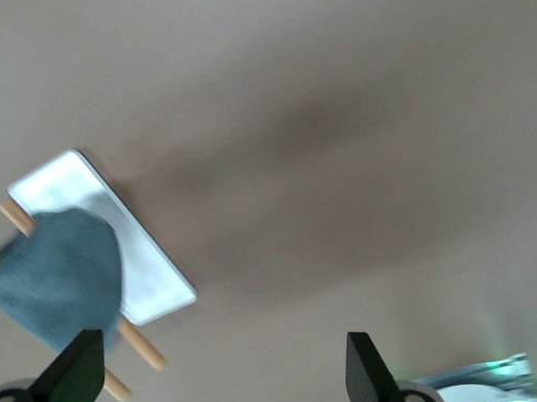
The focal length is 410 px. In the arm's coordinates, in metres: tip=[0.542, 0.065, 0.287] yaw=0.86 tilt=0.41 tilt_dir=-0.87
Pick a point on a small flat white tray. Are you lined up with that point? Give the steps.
Small flat white tray: at (144, 262)
Spot straight below the gripper: (261, 107)
Offset right in the image ≈ -0.149 m
Offset up in the image ≈ -0.201 m
Image right, in the arm's axes = (cos(yaw), sin(yaw)) = (cos(0.86), sin(0.86)) = (0.652, 0.758)
Image up, in the arm's axes = (-sin(yaw), cos(yaw)) = (-0.758, 0.652)
Move = offset right · image right + offset up · image up = -0.149 · (0.652, 0.758) + (-0.201) · (-0.758, 0.652) = (0.055, -0.244) m
Target = tip + move = (0.542, 0.065) + (0.055, -0.244) = (0.597, -0.179) m
Distance to move = √(0.055² + (-0.244)²) = 0.250 m
Lined up (within 0.02 m)? 0.250 ≥ 0.02, so no
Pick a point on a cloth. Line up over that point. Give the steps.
Cloth: at (58, 273)
Spot straight below the gripper: (261, 107)
Offset right in the image ≈ -0.186 m
Offset up in the image ≈ -0.122 m
Image right, in the arm's axes = (cos(yaw), sin(yaw)) = (cos(0.86), sin(0.86)) = (0.652, 0.758)
Image up, in the arm's axes = (-sin(yaw), cos(yaw)) = (-0.758, 0.652)
Move = offset right · image right + offset up · image up = -0.186 · (0.652, 0.758) + (-0.122) · (-0.758, 0.652) = (-0.029, -0.221) m
Target = tip + move = (0.542, 0.065) + (-0.029, -0.221) = (0.513, -0.156) m
Distance to move = √((-0.029)² + (-0.221)²) = 0.223 m
Lined up before the move (within 0.02 m)? 0.223 ≥ 0.02, so no
